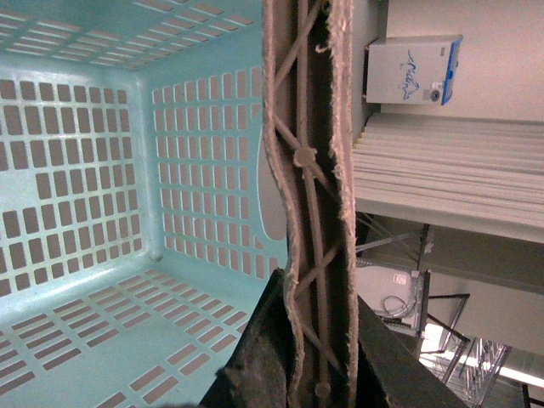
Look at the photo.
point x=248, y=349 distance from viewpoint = 0.066 m
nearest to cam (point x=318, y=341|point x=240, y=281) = point x=318, y=341
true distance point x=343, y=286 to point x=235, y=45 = 0.241 m
